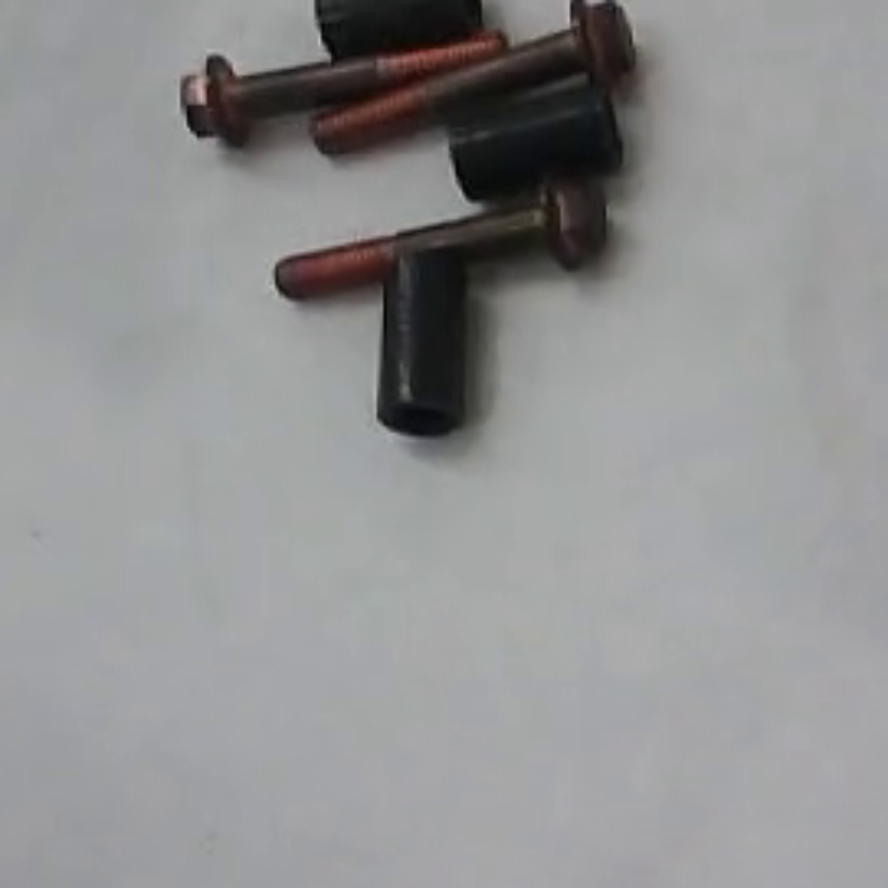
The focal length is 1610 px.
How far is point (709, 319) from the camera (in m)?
0.321
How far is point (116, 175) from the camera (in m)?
0.371
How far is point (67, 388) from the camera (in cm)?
35.8
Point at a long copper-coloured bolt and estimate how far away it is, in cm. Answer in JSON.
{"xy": [594, 50], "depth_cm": 33.3}
